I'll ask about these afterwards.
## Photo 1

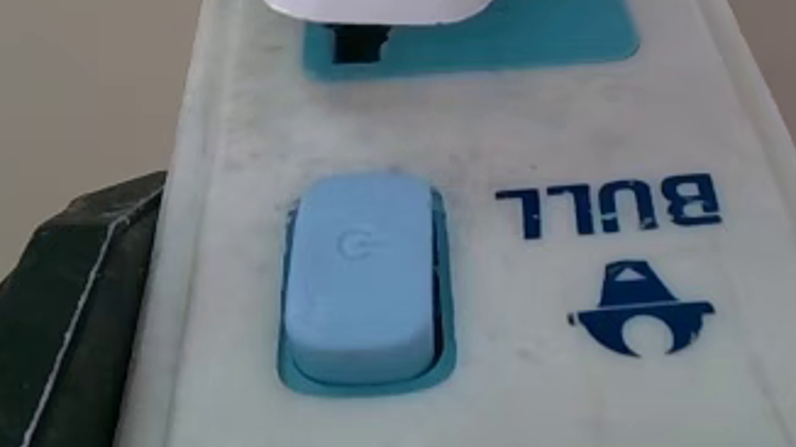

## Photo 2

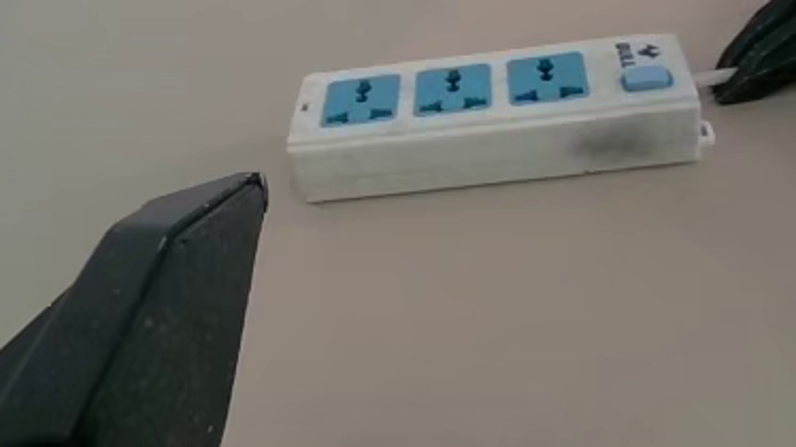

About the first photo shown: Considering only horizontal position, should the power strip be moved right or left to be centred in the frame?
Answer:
Left
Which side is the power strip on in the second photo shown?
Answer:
Right
